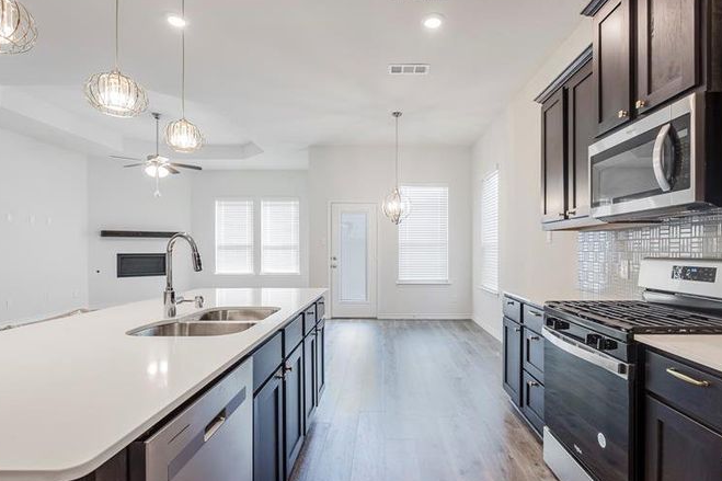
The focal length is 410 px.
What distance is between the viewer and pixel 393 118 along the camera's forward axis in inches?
220

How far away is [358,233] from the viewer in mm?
7146

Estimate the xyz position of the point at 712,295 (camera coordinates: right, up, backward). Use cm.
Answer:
(152, -24, -172)

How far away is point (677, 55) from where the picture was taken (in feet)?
5.17

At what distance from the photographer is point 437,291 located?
276 inches

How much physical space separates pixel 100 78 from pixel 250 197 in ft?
21.8

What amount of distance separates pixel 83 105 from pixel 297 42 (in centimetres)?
432

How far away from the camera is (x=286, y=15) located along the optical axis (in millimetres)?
3081

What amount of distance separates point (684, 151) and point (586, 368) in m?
0.99

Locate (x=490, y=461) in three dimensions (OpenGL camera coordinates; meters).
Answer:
(0.77, -1.32, -2.42)

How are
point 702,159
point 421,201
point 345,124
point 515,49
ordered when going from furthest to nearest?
point 421,201, point 345,124, point 515,49, point 702,159

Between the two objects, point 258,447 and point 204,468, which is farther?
point 258,447

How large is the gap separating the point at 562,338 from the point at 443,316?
16.5 feet

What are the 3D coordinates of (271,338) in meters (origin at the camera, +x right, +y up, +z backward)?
(-0.39, -0.43, -1.81)

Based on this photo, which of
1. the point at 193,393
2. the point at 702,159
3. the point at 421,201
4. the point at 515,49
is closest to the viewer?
the point at 193,393

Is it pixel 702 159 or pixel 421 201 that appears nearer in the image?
pixel 702 159

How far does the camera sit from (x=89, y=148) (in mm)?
7246

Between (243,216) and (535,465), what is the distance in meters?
7.72

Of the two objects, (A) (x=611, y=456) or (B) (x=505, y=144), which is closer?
(A) (x=611, y=456)

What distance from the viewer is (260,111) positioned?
5315 millimetres

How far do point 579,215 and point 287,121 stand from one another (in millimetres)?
4254

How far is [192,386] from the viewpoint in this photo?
104 cm

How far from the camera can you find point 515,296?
9.73 feet
